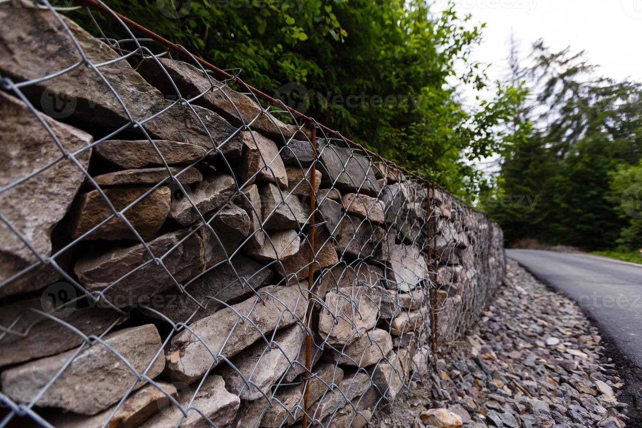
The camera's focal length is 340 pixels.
### Can you estimate how long the rusty metal post located at x=434, y=273 is? Report lengths in m.
My estimate is 0.91 m.

### How far back from the lens is the rusty metal post located at x=434, y=273? Report lengths in m.
1.79 m.

### The gray stone located at x=212, y=95 — depth? Report lengths in m.
Around 0.86 m.

### Measure the rusty metal post located at x=434, y=273 to the gray stone located at x=212, y=95, straight line. Report lengths in m.
Roughly 1.41 m.

